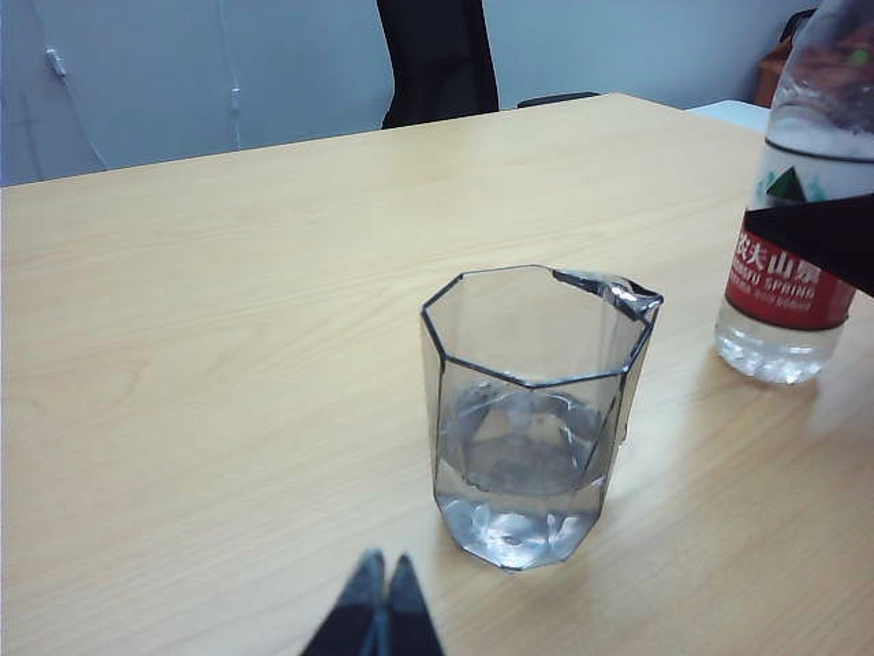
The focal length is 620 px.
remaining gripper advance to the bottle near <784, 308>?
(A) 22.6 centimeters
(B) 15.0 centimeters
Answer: A
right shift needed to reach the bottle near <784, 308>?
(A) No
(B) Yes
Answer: B
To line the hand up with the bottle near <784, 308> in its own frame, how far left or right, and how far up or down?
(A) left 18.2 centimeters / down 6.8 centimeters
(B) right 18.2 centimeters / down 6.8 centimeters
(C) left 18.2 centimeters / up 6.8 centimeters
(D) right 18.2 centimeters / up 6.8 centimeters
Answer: B
